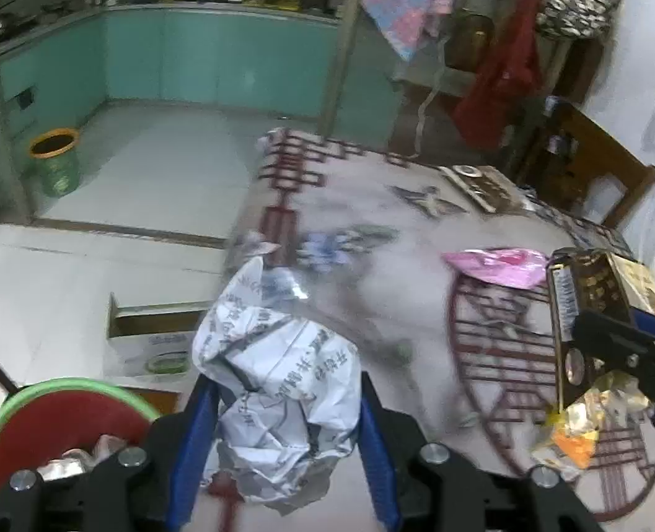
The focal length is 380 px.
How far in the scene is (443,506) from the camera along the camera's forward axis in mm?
63

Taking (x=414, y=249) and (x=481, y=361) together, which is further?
(x=414, y=249)

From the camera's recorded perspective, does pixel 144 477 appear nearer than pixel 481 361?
Yes

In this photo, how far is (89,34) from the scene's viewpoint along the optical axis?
66.95 inches

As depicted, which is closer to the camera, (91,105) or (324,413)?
(324,413)

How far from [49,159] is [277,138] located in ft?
4.53

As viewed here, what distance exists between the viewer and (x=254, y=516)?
23.0cm

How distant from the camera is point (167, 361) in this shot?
997mm

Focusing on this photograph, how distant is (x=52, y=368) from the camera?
0.93 m

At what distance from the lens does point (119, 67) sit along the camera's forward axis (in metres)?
2.10

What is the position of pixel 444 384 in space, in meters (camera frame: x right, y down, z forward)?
(0.118, 0.116, 0.354)

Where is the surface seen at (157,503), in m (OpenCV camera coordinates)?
(-0.034, 0.048, 0.061)

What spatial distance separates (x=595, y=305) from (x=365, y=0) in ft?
3.28

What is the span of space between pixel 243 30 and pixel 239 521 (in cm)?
249.9

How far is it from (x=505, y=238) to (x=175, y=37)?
2387 millimetres

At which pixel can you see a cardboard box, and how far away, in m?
(152, 338), 0.915 m

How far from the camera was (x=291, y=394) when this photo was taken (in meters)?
0.10

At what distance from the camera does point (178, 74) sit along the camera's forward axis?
2207 millimetres
